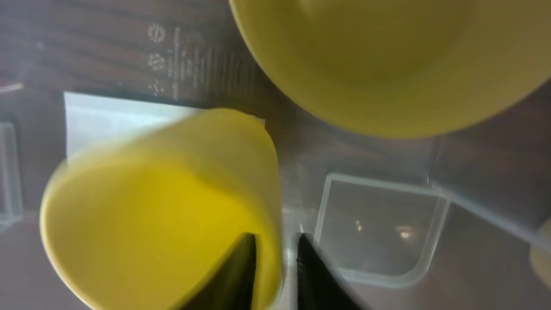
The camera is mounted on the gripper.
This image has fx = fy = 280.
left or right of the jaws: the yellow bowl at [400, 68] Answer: right
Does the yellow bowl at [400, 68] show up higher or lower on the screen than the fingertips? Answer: higher
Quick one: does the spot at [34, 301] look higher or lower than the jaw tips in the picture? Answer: lower
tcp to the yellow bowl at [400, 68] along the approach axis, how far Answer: approx. 7.8 centimeters
